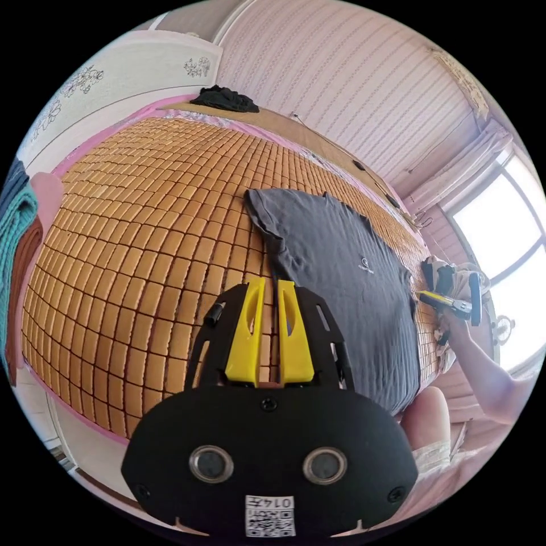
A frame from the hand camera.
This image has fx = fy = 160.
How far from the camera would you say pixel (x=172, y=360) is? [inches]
5.5
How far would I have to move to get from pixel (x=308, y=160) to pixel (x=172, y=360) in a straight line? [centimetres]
76.0
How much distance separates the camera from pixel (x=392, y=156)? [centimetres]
117.0
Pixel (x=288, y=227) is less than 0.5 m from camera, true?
yes
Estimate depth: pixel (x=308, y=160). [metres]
0.554
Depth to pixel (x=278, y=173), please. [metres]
0.382
